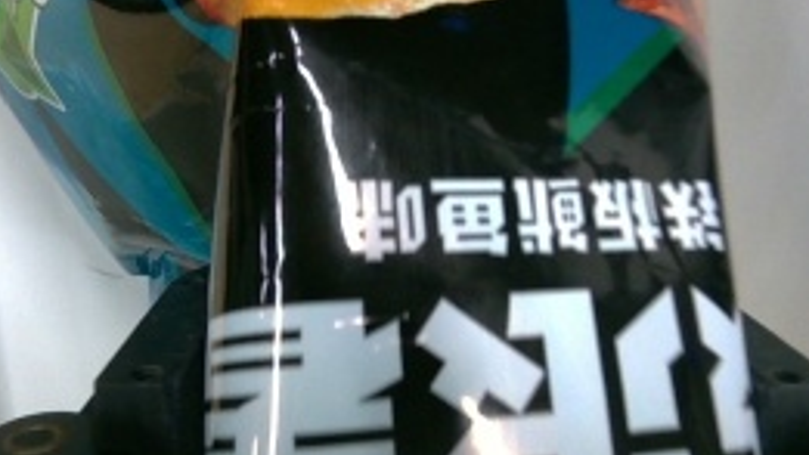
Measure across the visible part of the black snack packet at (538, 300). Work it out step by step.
True size ~ 4.7 cm
Edges: (215, 300), (733, 300)
Apparent size = 733 - 215 = 518 px
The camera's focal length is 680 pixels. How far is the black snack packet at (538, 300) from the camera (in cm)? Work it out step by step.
Depth = focal length * true size / apparent size = 680 * 4.7 / 518 = 6.2 cm
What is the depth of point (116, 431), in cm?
7.2
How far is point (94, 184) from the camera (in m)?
0.10
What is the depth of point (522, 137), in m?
0.06
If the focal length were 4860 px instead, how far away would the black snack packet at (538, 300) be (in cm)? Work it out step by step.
Depth = focal length * true size / apparent size = 4860 * 4.7 / 518 = 44.1 cm
